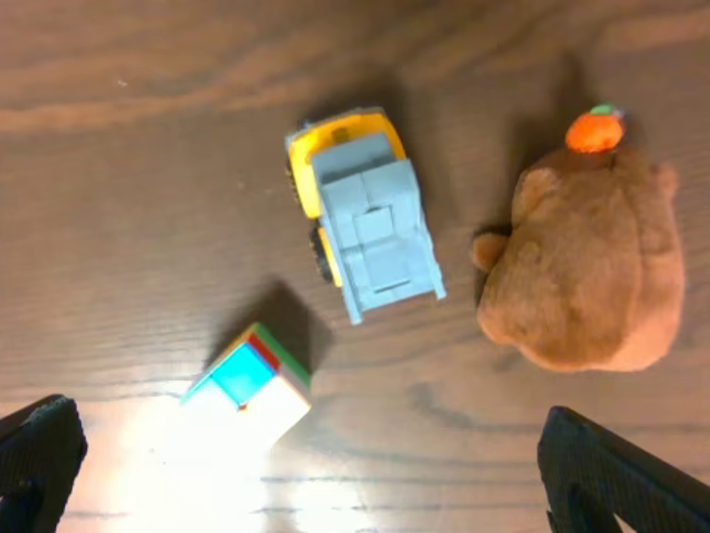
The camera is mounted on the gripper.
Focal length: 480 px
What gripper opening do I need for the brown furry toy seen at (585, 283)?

Maybe 97mm.

